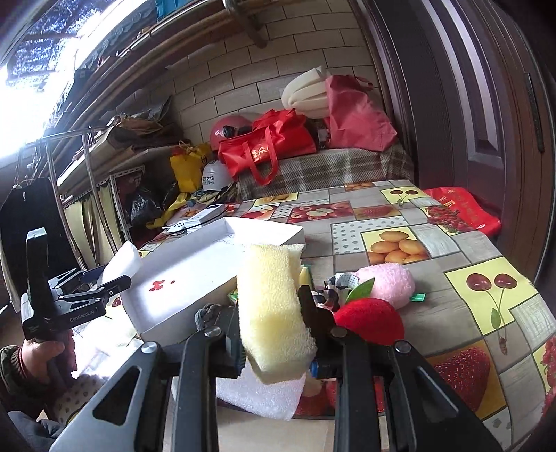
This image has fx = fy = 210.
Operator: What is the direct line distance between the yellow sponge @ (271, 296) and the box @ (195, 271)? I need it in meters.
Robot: Close to 0.333 m.
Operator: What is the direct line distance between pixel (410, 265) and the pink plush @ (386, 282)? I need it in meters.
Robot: Close to 0.107 m.
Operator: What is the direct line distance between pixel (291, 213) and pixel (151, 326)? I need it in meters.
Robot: Close to 0.437 m.
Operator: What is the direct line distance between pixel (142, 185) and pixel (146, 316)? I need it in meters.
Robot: Close to 1.124 m.
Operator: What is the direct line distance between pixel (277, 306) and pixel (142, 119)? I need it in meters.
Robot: Close to 1.255 m.
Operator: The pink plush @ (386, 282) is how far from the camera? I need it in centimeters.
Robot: Looks like 19.3 cm.
